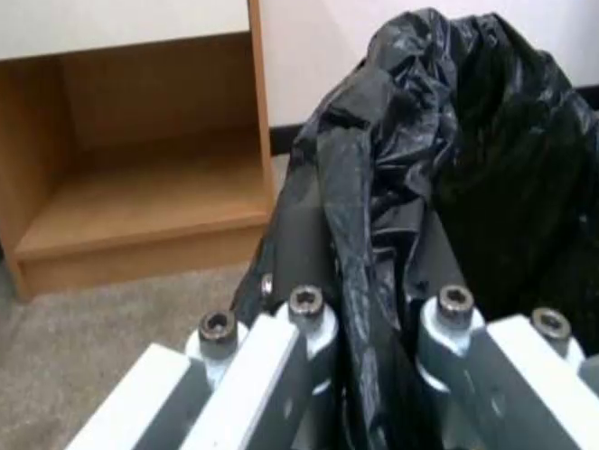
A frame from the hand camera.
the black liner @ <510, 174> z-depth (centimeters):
21.3
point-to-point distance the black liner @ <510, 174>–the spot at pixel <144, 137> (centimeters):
82.6
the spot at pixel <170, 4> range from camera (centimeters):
54.5
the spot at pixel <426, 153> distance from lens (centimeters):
13.5
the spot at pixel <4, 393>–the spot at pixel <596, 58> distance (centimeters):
122.8
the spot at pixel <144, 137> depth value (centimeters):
91.2
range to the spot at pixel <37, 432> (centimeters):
51.4
